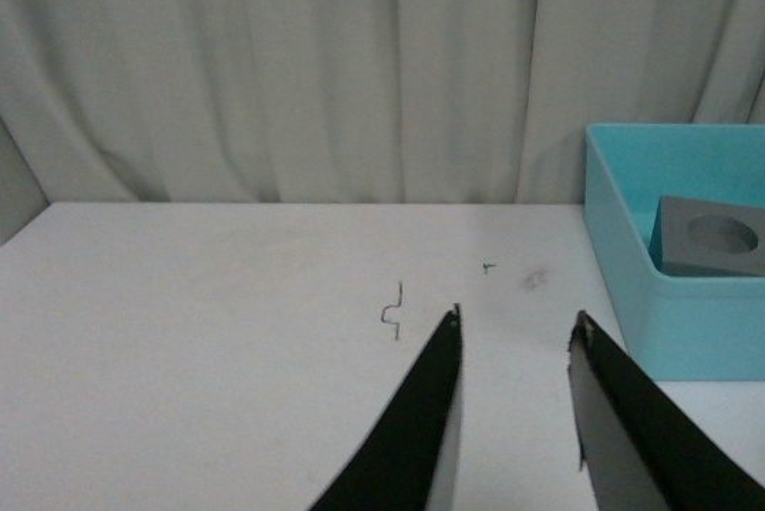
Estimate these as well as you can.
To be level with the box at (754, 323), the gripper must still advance 20.3 centimetres.
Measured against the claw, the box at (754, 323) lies right.
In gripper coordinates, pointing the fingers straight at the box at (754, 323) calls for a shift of 19.0 centimetres right and 19.0 centimetres down.
